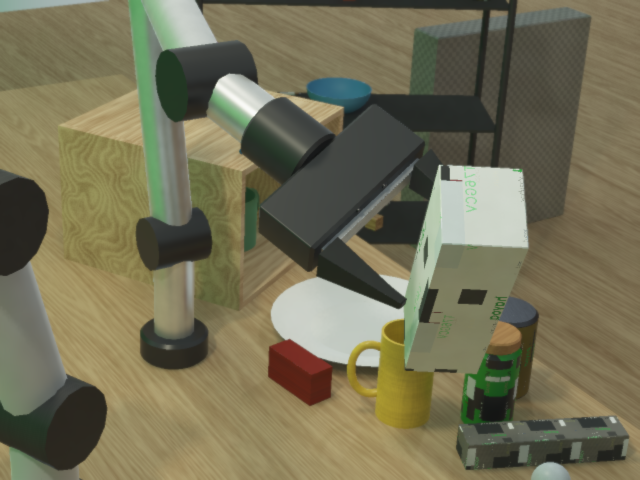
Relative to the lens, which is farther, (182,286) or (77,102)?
(77,102)

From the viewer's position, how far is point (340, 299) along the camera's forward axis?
1720 millimetres

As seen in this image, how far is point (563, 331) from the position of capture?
323.1cm

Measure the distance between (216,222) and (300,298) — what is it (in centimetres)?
15.8

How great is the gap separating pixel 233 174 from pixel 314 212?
1.900 feet

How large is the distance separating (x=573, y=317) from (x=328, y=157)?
2.341 m

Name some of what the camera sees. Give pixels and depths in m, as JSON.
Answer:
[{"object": "block", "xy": [300, 372], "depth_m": 1.485}, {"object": "box", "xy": [541, 442], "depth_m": 1.387}]

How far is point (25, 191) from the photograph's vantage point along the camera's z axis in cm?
102.7

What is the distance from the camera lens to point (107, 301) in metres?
1.698

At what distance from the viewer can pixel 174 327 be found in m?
1.539

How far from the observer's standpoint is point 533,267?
3559mm

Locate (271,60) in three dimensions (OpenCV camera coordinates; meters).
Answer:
(-0.201, -0.745, 5.185)

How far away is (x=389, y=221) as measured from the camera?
3.090 metres

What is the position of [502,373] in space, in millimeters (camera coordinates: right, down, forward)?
(206, 151, 1412)

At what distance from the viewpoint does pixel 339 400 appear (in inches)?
59.19

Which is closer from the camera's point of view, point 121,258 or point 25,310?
point 25,310

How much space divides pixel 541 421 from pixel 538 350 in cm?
174.4

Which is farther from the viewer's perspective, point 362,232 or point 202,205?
point 362,232
